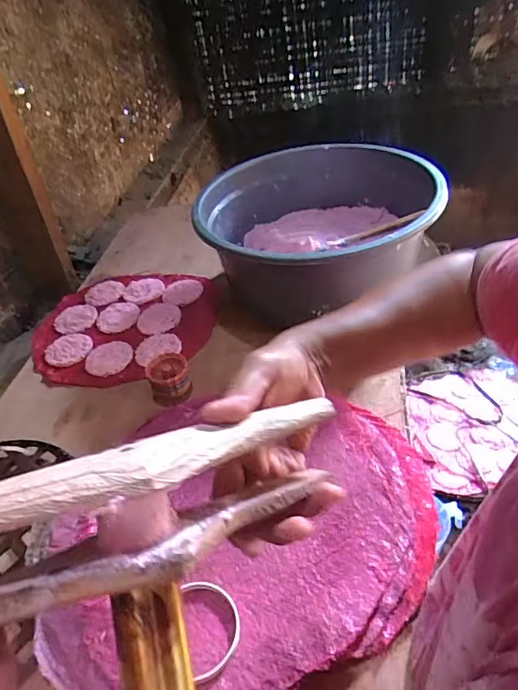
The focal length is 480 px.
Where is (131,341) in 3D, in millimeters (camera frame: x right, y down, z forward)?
(-226, -6, 854)

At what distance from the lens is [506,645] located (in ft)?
0.888

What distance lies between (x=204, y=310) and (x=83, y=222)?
643 millimetres

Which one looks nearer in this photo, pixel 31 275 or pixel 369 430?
pixel 369 430

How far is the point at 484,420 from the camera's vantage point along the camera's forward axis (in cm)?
123.8

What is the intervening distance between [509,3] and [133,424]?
2.192 m

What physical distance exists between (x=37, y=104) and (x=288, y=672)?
3.961 ft

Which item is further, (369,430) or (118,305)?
(118,305)

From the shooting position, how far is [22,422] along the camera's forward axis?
2.409 feet

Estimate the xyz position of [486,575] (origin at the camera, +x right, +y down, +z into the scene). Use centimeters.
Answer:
(14.8, 15.0, 31.3)

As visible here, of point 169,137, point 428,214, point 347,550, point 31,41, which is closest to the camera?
point 347,550

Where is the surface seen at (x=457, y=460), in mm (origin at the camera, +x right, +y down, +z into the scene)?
(474, 275, 1148)

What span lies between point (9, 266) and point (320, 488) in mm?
971

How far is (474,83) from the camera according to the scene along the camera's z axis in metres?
2.070

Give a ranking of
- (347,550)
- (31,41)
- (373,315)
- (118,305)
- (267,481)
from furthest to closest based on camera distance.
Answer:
(31,41)
(118,305)
(347,550)
(373,315)
(267,481)

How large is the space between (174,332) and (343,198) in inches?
17.62

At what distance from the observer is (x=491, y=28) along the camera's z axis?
192.7 centimetres

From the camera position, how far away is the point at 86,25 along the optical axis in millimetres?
1279

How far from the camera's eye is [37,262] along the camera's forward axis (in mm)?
1093

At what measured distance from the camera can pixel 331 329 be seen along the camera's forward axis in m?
0.389

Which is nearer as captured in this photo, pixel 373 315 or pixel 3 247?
pixel 373 315

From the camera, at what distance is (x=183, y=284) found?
0.958 m

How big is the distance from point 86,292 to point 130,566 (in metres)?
0.873
